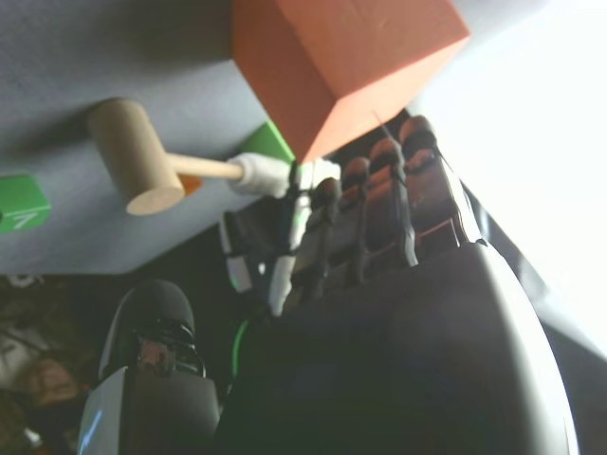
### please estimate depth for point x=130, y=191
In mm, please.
204 mm

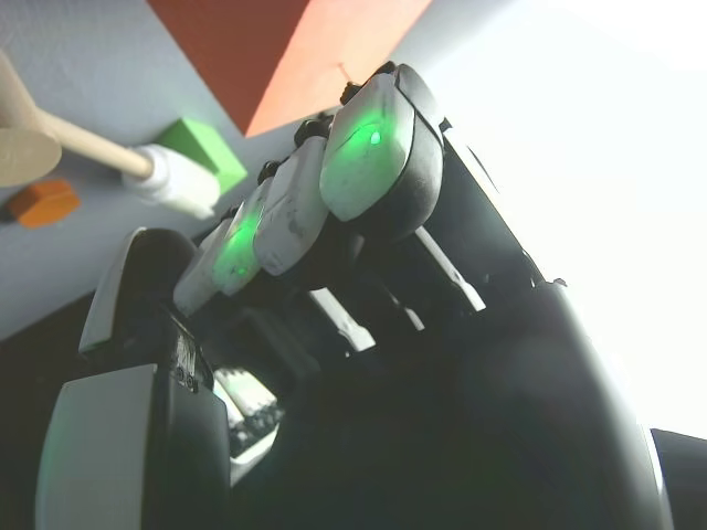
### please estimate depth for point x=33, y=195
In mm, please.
294 mm

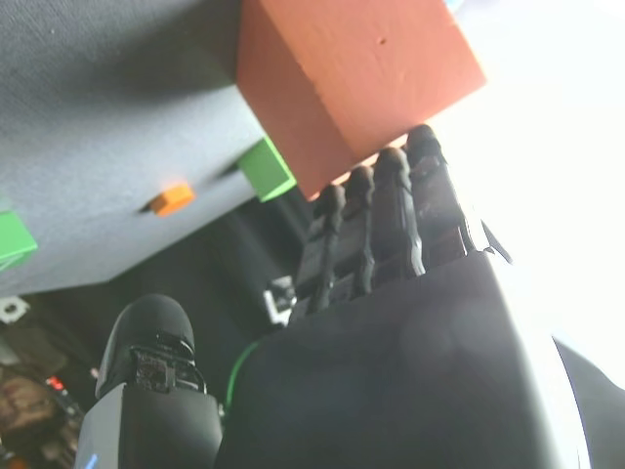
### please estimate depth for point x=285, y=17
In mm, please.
154 mm

